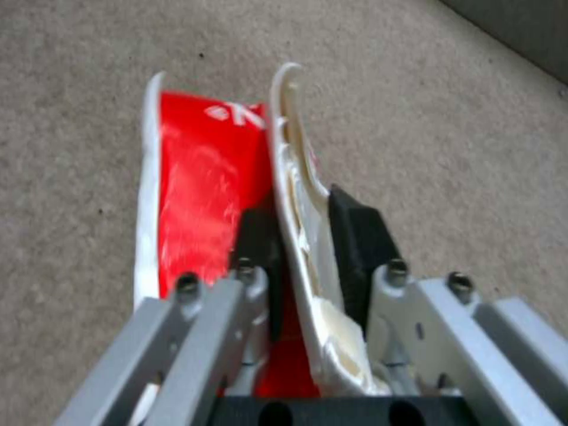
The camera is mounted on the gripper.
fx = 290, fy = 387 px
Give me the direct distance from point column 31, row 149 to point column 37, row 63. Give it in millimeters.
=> 43
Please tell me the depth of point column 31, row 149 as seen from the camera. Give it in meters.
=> 0.12
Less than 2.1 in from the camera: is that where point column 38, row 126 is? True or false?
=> false
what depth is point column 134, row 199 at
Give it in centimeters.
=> 13
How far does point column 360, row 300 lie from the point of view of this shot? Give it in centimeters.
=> 9
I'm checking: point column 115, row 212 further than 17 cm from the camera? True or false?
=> false
